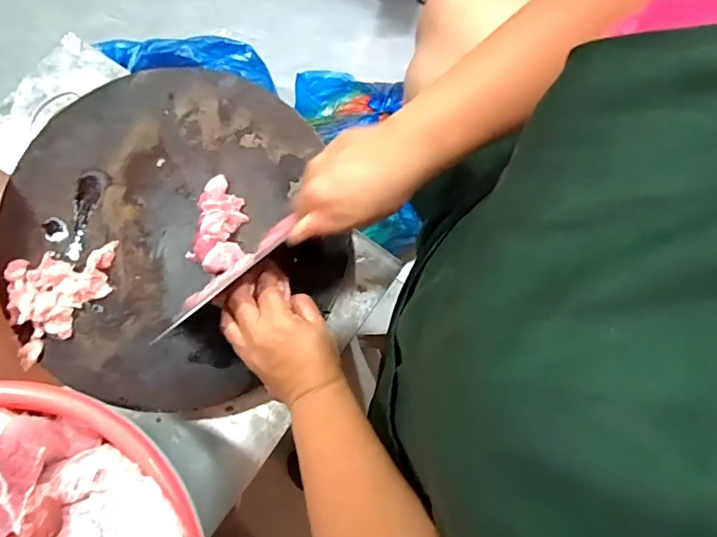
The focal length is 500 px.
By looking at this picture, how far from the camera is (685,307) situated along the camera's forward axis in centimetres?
16.7

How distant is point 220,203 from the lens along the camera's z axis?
483 millimetres

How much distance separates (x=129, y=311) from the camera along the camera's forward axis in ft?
1.54

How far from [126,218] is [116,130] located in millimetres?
96

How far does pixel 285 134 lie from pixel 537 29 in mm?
265

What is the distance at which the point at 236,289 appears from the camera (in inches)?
16.99

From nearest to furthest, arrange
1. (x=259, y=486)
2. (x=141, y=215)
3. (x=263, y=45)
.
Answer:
1. (x=141, y=215)
2. (x=259, y=486)
3. (x=263, y=45)

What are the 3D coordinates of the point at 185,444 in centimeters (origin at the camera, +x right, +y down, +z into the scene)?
(-17.4, 17.6, 48.9)

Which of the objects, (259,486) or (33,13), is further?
(33,13)

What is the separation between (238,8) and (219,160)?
43.37 inches

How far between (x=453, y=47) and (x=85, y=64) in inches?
16.11

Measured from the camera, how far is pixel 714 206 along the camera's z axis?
173 mm

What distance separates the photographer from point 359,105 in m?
1.08

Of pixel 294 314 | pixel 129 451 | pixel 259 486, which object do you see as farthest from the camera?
pixel 259 486

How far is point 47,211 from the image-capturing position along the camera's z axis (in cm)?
48.3

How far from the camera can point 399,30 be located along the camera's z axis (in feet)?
4.59

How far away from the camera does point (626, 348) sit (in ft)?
0.56

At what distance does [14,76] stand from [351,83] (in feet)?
3.32

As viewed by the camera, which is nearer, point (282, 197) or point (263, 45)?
point (282, 197)

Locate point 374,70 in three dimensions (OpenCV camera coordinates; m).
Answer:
(0.041, -0.548, 1.389)

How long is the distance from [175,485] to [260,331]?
0.13m

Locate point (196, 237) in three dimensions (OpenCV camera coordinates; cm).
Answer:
(-15.8, -3.0, 47.5)
